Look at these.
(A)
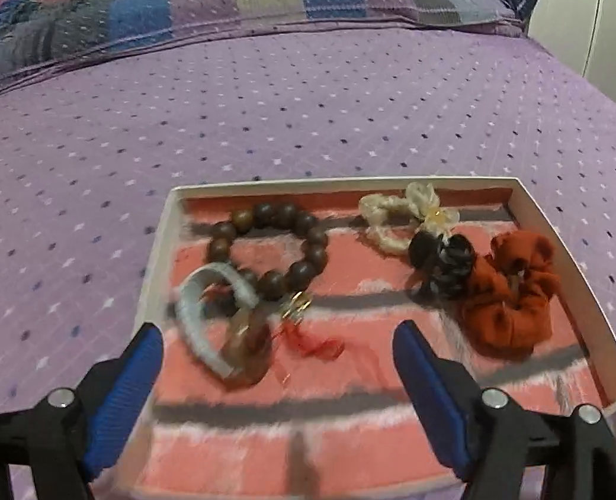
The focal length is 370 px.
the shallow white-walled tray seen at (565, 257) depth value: 260 mm
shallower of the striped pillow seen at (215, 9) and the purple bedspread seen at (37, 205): the purple bedspread
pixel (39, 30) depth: 646 mm
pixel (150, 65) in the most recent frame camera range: 645 mm
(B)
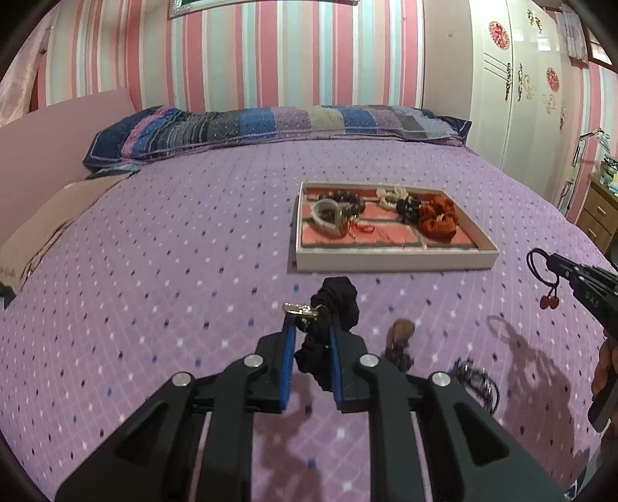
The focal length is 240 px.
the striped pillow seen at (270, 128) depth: 979 mm
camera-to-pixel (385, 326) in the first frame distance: 249 mm
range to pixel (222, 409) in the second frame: 50 mm
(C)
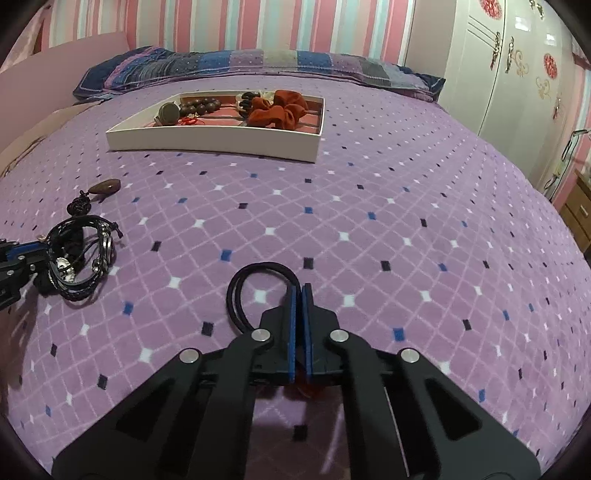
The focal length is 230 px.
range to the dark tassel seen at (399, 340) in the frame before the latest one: 216 mm
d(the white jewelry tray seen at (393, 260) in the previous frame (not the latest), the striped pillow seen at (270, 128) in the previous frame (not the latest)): 940 mm
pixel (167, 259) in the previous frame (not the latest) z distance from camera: 342 mm
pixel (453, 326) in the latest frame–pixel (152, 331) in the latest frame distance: 179 mm
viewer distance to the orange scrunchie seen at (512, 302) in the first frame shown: 226 mm
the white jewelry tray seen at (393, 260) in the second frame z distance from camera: 306 mm
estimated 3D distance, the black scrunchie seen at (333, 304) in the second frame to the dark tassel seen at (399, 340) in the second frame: 139 mm
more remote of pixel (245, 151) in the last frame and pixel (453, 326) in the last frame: pixel (245, 151) in the last frame
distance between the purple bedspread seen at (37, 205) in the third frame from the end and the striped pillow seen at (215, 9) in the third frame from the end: 660 mm
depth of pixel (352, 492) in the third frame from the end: 172 mm
